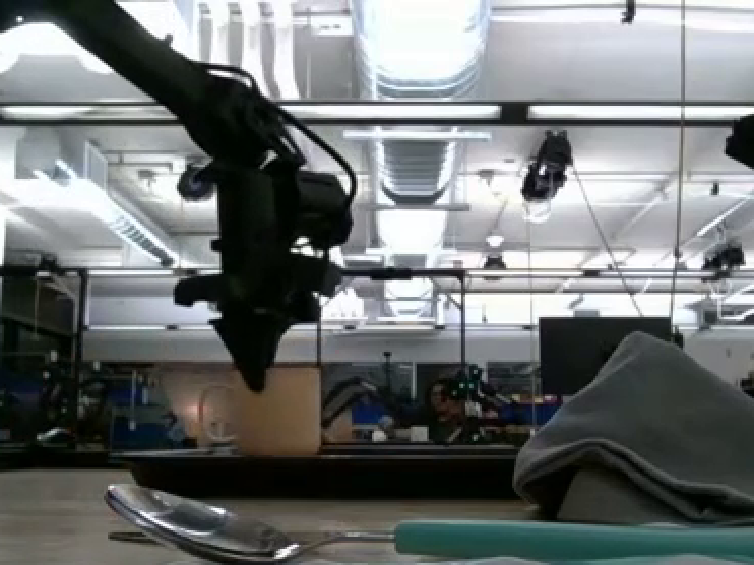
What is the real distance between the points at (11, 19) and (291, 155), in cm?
24.7
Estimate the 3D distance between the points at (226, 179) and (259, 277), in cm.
9.9
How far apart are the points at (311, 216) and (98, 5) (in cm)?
24.7
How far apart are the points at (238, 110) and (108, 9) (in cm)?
12.7
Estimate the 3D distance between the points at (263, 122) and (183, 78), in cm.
7.7
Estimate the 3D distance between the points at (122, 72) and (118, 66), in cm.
0.7
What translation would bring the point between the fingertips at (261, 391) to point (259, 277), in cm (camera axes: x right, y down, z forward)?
0.5, -10.4, -3.0
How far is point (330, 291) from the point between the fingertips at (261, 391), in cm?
11.6
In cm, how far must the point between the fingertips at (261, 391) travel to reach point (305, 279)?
11.9
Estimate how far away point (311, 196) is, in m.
0.66
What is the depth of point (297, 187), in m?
0.65
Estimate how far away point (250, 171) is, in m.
0.62
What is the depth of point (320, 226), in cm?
67.2
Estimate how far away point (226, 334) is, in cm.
62.0
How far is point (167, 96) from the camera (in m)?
0.59
